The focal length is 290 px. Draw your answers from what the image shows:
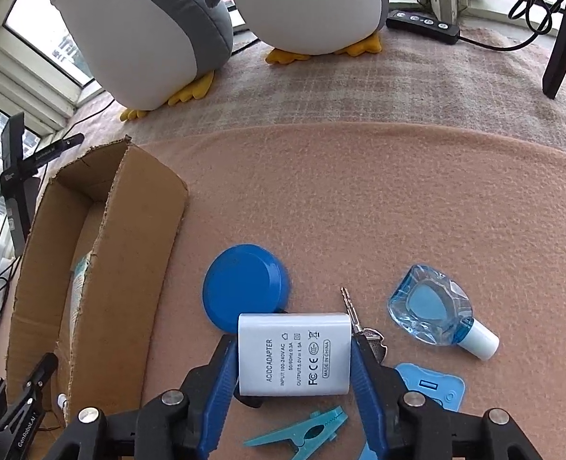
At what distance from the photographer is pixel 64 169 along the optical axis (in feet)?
0.720

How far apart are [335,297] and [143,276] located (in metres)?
0.118

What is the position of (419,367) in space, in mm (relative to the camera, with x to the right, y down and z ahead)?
(63, 62, 113)

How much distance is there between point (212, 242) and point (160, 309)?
60 mm

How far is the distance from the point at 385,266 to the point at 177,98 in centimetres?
27.3

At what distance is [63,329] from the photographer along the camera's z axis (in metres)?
0.229

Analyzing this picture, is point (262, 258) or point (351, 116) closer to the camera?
point (262, 258)

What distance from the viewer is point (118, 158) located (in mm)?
187

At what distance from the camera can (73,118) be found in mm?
490

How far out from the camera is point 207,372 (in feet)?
0.276

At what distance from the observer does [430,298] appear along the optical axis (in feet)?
0.374

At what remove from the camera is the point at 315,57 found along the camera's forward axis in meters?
0.231

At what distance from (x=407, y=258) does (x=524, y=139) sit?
11.8 cm

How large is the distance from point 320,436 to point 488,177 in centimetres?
16.2

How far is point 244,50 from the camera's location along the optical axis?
0.284m

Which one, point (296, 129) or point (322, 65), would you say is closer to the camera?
point (296, 129)

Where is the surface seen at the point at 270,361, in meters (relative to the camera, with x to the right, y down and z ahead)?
(-0.005, 0.050, 0.104)

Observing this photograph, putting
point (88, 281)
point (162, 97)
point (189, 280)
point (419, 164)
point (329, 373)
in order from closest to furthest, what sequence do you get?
point (329, 373)
point (88, 281)
point (419, 164)
point (189, 280)
point (162, 97)

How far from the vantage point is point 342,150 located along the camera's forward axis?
17.6 centimetres

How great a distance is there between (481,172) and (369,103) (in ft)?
0.297

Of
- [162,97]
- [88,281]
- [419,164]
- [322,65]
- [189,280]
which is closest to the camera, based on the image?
[88,281]

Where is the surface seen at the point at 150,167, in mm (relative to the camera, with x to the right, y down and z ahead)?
(-84, -41, 171)

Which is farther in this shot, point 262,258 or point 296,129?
point 296,129
